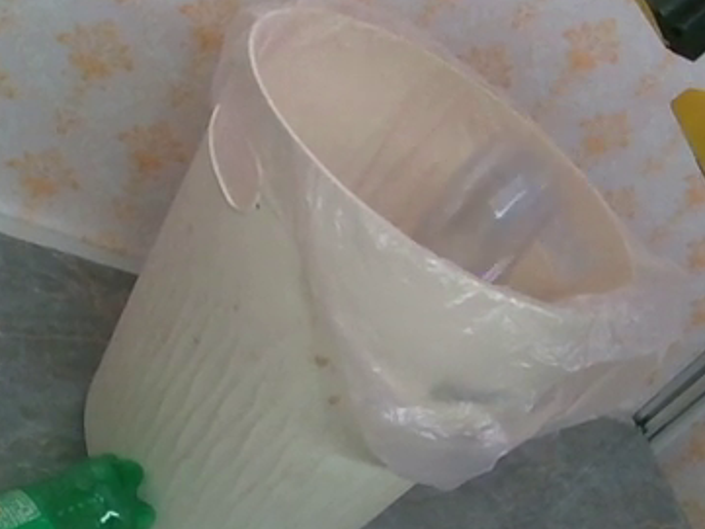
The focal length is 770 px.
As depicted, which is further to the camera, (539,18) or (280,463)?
(539,18)

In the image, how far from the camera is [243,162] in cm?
36.9

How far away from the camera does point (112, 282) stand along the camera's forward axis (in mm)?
645

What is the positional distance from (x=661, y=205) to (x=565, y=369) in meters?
0.487

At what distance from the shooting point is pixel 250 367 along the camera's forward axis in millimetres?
394

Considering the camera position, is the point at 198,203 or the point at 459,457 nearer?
the point at 459,457

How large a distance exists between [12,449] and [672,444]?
0.788m

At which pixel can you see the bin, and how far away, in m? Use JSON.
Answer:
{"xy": [237, 424], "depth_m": 0.415}

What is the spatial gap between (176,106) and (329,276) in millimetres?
335

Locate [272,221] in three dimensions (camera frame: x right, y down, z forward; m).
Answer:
(-0.037, -0.020, 0.355)

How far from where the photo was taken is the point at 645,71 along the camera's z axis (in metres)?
0.661

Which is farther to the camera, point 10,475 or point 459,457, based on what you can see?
point 10,475

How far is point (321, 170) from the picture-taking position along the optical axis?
33.0 cm

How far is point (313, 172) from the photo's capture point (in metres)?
0.332

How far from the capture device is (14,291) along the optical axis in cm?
58.3

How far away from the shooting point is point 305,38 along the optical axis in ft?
1.589

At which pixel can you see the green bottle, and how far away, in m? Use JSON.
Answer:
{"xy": [53, 522], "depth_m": 0.415}

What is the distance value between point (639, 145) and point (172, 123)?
16.82 inches

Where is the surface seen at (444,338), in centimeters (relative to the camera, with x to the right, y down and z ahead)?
(3.9, 3.1, 33.2)
